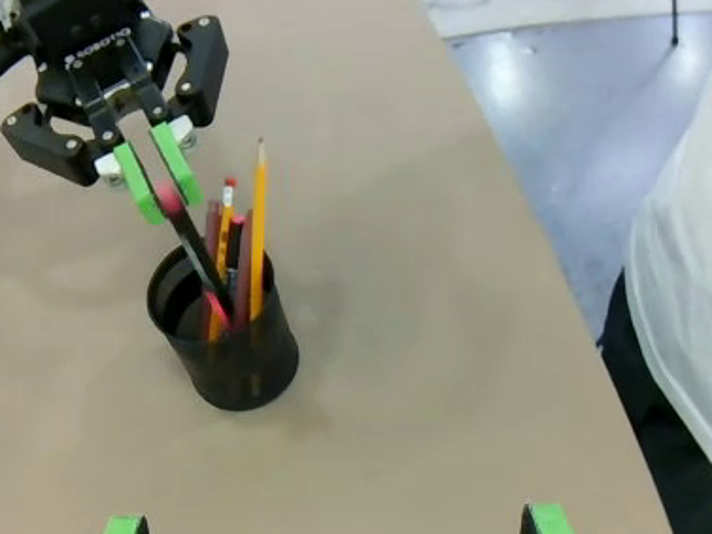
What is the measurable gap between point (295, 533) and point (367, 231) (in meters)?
0.250

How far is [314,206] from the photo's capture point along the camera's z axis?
58.3 centimetres

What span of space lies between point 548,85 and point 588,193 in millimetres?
460

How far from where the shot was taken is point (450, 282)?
0.526m

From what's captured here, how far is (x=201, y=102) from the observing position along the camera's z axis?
33.5 cm

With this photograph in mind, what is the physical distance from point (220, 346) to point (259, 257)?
0.061m

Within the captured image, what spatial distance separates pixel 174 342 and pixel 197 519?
125 mm

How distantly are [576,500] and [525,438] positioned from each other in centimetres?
5.5

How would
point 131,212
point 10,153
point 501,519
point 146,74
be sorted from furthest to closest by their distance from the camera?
point 10,153, point 131,212, point 501,519, point 146,74

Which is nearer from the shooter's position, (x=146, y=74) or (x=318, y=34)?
(x=146, y=74)

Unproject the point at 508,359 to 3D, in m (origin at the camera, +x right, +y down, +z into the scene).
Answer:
(0.110, 0.065, 0.482)

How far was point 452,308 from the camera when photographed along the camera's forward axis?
0.511 metres

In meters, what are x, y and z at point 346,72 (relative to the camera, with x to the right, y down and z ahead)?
(-0.008, -0.199, 0.687)

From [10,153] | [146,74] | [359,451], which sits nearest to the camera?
[146,74]

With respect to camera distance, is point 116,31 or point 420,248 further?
point 420,248

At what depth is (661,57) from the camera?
214.8cm

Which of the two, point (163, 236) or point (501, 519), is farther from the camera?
point (163, 236)

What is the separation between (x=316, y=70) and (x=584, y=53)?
1.762 metres

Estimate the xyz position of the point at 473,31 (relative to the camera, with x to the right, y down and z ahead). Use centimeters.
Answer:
(40.8, -82.2, 228.0)

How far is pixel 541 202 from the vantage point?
5.908 ft

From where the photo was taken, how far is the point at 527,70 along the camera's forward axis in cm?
213.3

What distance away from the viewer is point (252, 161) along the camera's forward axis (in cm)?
62.3

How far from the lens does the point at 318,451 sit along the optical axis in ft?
1.486
